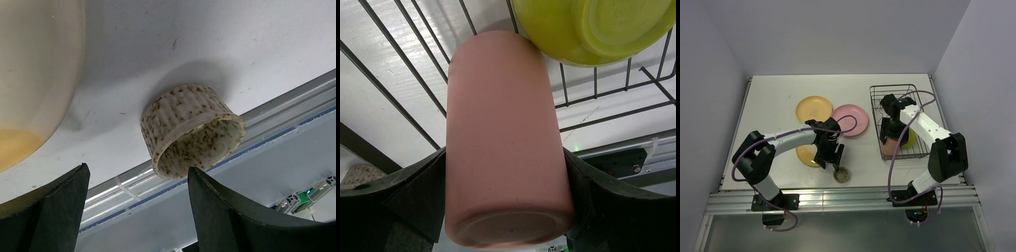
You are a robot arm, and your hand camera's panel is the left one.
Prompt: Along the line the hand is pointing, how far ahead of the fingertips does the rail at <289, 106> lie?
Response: Around 102 millimeters forward.

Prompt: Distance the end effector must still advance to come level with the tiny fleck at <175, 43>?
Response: Roughly 50 millimeters.

